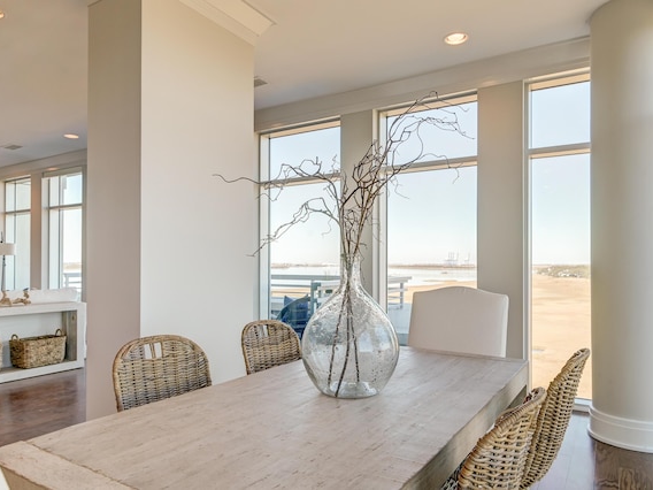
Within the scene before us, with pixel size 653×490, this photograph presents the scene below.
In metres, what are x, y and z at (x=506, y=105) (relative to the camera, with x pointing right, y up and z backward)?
(1.54, 1.19, -4.11)

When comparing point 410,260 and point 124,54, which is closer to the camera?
point 124,54

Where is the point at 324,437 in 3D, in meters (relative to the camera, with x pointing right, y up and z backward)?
(0.00, -0.51, -1.29)

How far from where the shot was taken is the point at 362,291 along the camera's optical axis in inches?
68.5

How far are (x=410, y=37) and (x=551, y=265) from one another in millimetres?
2148

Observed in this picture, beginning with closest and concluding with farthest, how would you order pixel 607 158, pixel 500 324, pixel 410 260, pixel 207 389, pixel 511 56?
pixel 207 389
pixel 500 324
pixel 607 158
pixel 511 56
pixel 410 260

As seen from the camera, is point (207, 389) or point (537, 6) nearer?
point (207, 389)

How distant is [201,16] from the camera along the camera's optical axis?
302 centimetres

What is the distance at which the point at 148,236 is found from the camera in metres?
2.68

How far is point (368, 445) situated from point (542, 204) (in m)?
3.40

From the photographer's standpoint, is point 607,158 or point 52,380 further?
point 52,380

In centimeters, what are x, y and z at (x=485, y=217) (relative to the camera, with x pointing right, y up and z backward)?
(139, 24, -421)

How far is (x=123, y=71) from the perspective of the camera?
108 inches

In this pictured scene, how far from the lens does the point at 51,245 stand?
8074mm

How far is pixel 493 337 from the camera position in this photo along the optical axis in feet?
8.69

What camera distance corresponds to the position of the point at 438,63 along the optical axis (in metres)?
4.17

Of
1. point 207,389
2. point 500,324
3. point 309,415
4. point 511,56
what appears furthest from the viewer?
point 511,56

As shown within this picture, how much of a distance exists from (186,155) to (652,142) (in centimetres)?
288

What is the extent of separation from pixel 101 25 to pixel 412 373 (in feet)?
8.61

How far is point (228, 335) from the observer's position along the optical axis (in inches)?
126

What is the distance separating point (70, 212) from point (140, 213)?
604cm

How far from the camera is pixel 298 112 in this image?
17.4ft

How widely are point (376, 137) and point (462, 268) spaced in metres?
1.57
